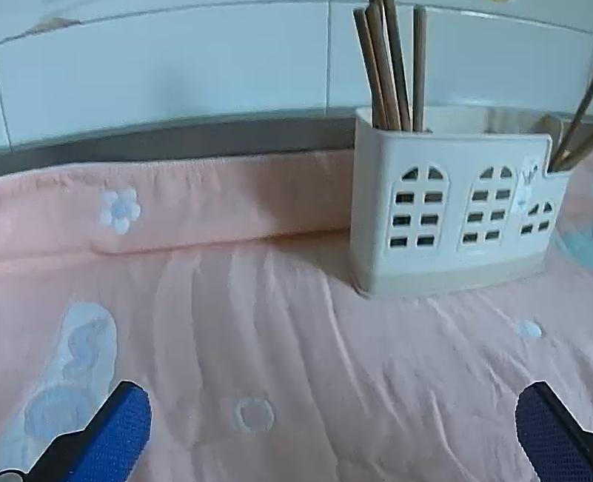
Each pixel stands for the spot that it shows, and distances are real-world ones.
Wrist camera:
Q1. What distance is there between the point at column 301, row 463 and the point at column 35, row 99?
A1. Approx. 15.7 in

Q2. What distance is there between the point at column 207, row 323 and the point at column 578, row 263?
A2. Approx. 14.4 in

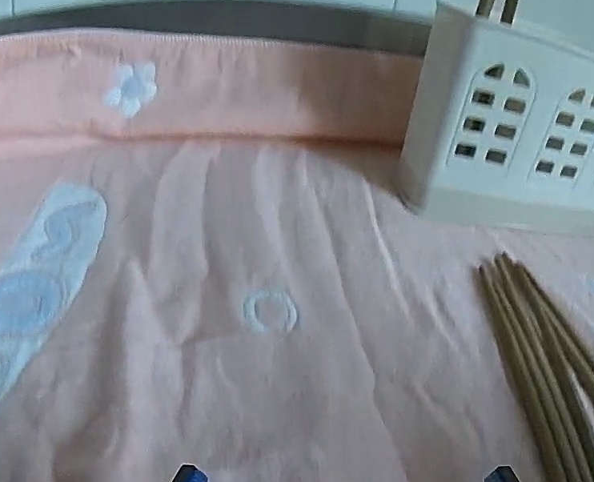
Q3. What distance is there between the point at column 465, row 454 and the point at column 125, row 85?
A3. Approx. 14.1 in

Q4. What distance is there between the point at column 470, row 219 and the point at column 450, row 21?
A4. Approx. 5.5 in

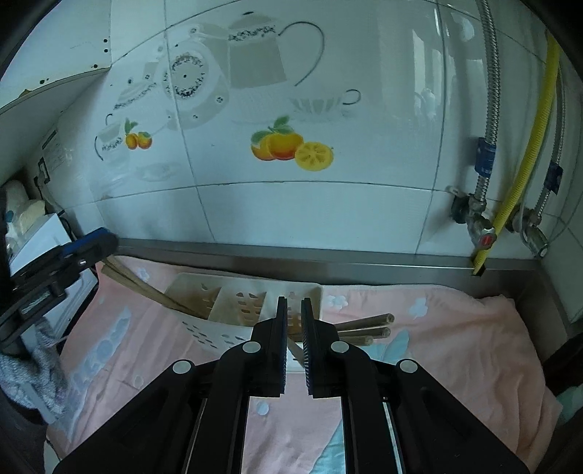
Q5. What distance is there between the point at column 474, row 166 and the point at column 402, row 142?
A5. Approx. 4.0 in

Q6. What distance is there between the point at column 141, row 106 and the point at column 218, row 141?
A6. Approx. 5.9 in

